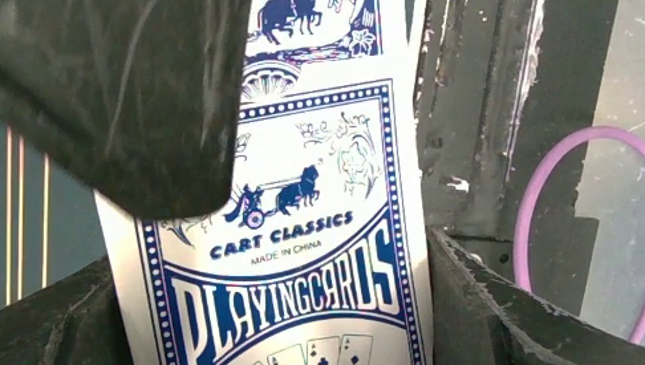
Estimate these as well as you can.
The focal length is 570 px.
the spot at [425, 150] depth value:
13.1 inches
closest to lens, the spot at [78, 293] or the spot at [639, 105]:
the spot at [78, 293]
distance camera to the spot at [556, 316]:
3.6 inches
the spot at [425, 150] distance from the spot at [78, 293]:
10.1 inches
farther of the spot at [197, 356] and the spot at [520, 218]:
the spot at [520, 218]
